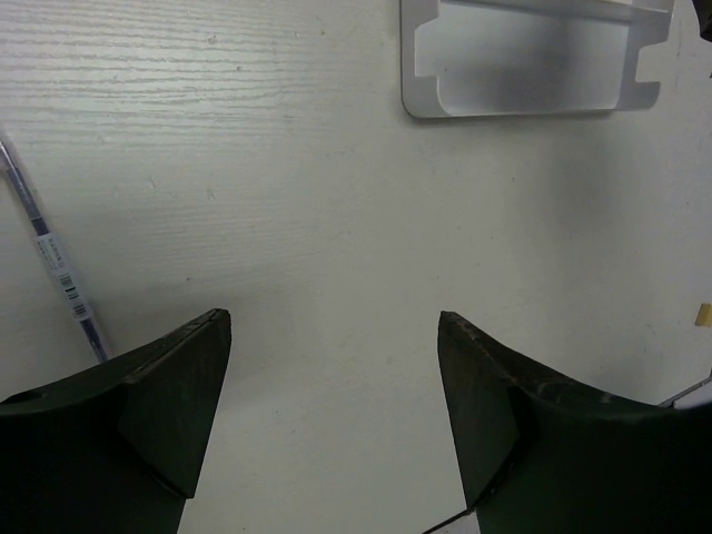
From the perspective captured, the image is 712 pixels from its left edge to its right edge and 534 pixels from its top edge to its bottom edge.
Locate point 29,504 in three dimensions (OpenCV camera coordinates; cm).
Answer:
(-4.5, 3.3, 6.1)

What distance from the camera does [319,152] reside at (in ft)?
0.922

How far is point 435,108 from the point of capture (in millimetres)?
282

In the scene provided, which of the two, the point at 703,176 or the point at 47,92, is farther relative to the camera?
the point at 703,176

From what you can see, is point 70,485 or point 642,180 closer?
point 70,485

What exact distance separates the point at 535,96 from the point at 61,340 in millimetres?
384

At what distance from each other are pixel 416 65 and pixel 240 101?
12.2 cm

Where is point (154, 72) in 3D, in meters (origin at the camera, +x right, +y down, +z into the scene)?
(-0.100, -0.103, 0.224)

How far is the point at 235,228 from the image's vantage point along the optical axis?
26.5cm

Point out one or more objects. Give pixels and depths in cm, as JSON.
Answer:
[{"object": "table", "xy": [334, 200], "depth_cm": 29.4}]

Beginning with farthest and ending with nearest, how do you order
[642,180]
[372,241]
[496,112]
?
[642,180], [496,112], [372,241]

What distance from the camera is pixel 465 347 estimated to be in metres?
0.113

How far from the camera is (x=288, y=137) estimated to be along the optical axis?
0.882 feet

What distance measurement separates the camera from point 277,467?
32.4 cm

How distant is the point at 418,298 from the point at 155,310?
0.197 metres

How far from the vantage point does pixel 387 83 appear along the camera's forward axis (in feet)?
0.964

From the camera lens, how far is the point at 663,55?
1.456 ft
